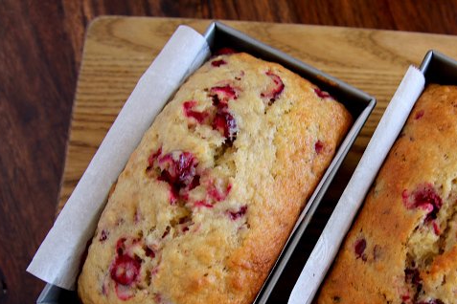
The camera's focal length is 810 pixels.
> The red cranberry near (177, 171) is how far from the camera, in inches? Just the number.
17.7
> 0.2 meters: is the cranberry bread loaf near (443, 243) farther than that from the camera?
Yes
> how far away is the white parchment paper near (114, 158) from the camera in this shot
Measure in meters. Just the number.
0.480
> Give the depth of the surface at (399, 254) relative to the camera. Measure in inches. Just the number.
18.0
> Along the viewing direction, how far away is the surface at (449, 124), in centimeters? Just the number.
47.6
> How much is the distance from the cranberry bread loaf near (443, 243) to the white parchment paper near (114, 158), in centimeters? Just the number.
20.0
